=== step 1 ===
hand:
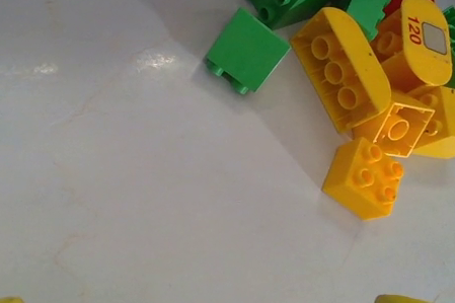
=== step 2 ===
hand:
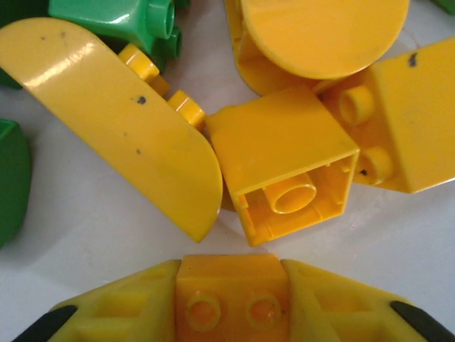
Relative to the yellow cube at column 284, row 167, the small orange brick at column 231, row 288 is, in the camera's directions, 1.2 centimeters left, 3.2 centimeters down and 1.1 centimeters forward.
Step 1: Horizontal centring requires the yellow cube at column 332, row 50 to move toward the left.
